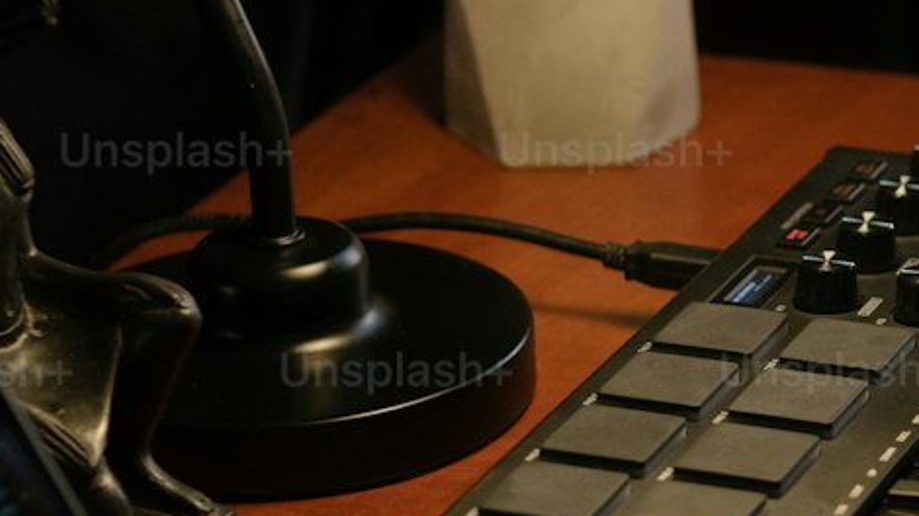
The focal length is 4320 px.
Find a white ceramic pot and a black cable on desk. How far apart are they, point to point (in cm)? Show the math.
White ceramic pot: at (571, 34), depth ≈ 128.8 cm
Black cable on desk: at (530, 237), depth ≈ 121.5 cm
Gap across the image ≈ 6.0 cm
Depth gap = 128.8 − 121.5 = 7.3 cm
Straight-line distance = √(gap across the image² + depth gap²) = √(6.0² + 7.3²) = 9.4 cm
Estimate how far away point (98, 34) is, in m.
1.247
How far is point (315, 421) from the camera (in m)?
1.091
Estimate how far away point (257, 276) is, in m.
1.121
